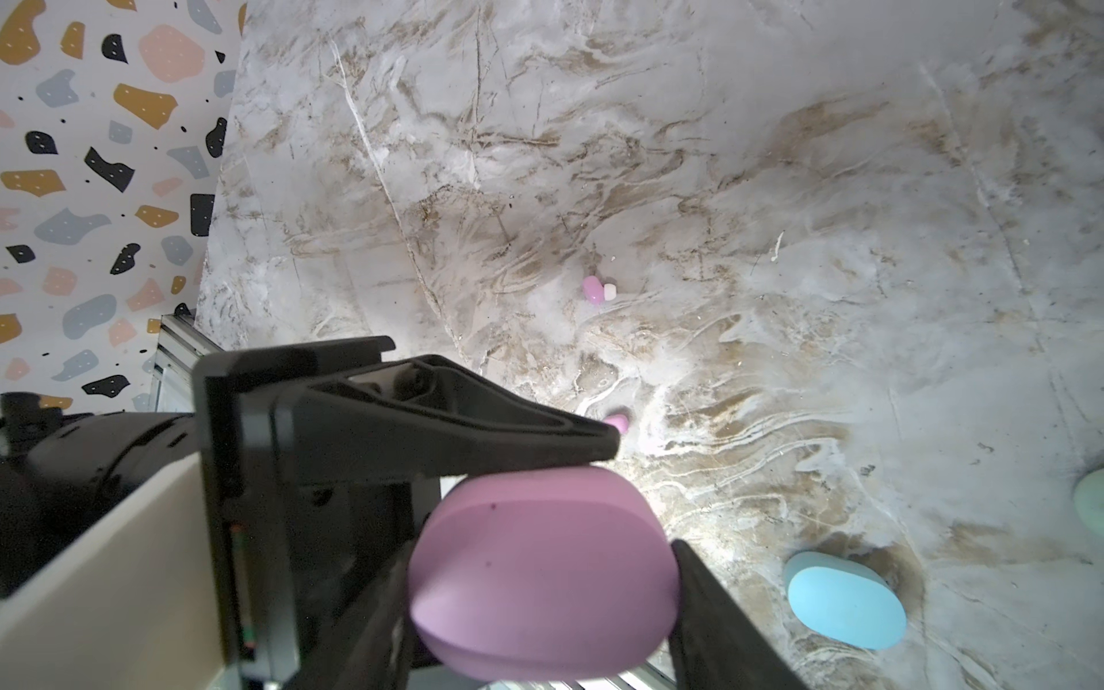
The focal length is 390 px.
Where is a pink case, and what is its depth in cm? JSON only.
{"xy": [525, 602], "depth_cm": 8.0}
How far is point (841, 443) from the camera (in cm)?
25.0
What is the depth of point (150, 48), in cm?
44.7
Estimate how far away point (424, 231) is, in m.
0.368
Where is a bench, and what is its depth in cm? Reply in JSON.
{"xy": [777, 179], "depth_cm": 25.7}
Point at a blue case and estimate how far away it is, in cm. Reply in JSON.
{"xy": [846, 607], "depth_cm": 23.3}
